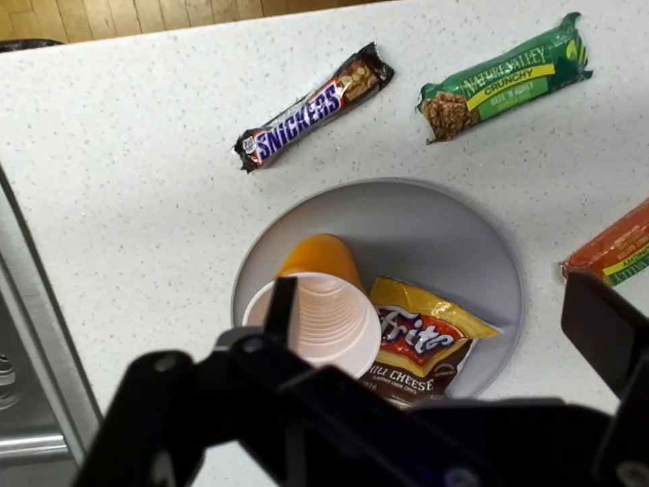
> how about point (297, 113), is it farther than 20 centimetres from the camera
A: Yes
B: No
A
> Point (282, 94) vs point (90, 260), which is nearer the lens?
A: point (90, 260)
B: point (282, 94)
B
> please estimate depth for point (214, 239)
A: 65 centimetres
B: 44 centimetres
B
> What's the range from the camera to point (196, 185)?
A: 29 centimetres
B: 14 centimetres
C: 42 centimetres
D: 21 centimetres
C
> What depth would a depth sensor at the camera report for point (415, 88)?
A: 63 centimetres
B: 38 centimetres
B
